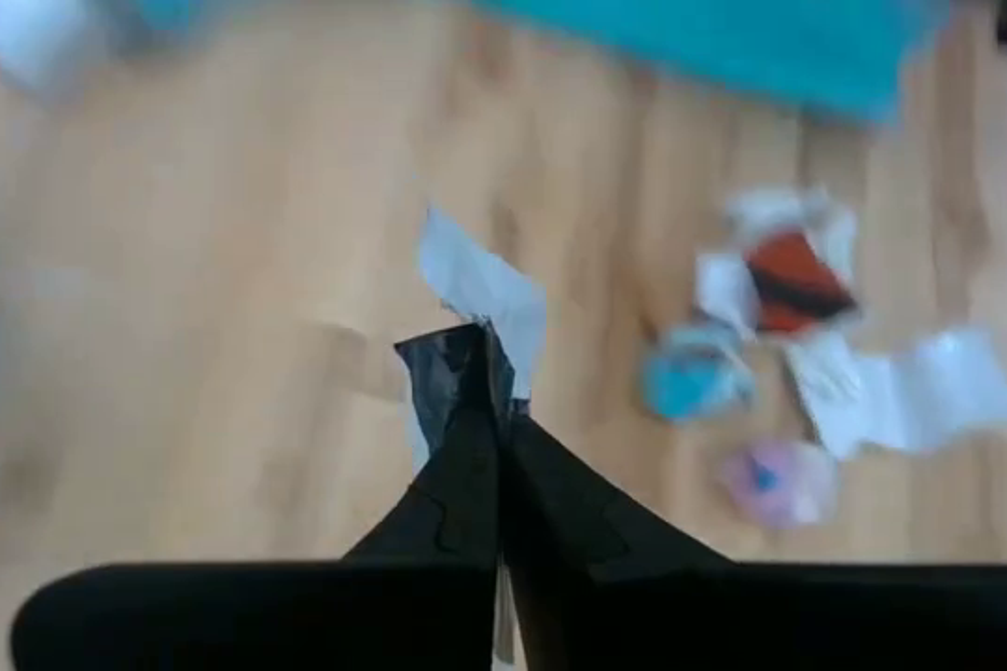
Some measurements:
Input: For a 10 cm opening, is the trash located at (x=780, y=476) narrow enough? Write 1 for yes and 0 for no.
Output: 1
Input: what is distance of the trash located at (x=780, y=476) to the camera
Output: 30.7 cm from the camera.
